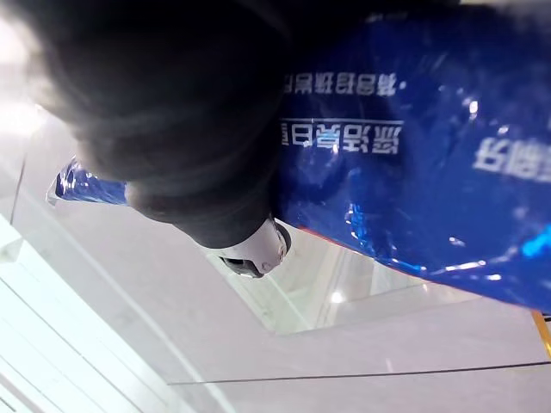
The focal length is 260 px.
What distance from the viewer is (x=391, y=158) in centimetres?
6.1

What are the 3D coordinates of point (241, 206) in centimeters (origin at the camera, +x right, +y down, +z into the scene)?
(-0.8, -0.3, 7.4)

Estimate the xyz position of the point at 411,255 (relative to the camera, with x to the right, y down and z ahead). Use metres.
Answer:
(0.037, 0.010, 0.068)

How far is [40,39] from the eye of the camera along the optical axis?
0.04 m

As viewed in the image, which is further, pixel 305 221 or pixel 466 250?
pixel 305 221

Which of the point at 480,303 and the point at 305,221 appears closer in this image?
the point at 305,221

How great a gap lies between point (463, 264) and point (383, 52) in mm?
51

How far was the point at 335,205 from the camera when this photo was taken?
75mm

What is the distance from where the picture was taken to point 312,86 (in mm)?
61

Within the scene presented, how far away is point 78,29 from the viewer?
3.6 centimetres

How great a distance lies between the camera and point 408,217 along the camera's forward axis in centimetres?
6.6

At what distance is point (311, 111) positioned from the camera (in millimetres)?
64

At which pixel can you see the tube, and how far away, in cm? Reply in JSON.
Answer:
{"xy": [414, 172], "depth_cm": 6.0}

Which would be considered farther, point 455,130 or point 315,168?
point 315,168

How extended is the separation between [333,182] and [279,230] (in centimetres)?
4.1

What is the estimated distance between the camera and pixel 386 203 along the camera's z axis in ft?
0.22

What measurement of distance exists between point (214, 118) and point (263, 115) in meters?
0.01
